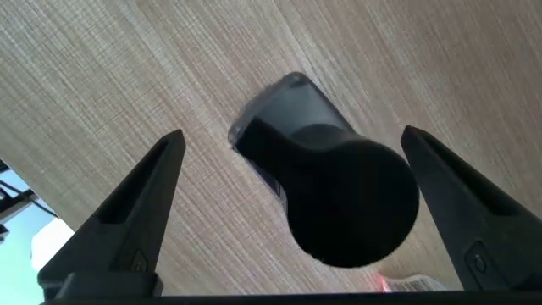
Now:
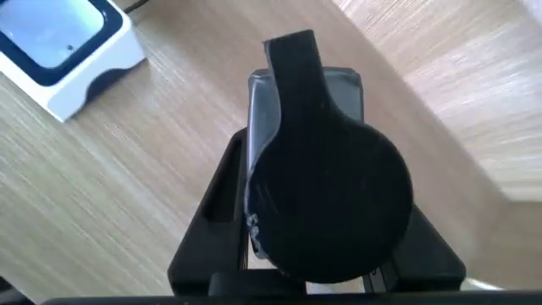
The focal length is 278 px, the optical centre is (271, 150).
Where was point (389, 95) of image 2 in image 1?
out of view
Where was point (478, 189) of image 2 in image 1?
out of view
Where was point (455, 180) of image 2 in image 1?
out of view
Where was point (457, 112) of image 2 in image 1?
out of view
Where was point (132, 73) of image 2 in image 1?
out of view
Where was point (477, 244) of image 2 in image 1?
out of view
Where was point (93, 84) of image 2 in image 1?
out of view
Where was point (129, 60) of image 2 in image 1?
out of view
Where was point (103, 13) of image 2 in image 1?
out of view
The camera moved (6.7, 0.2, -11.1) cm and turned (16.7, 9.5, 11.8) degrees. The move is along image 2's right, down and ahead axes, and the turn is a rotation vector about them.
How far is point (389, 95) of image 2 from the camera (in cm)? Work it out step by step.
Match in image 1: out of view, so can't triangulate
Depth by eye ~ 36.3 cm
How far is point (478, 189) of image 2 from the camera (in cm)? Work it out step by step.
Match in image 1: out of view, so can't triangulate
Depth by eye ~ 38.2 cm
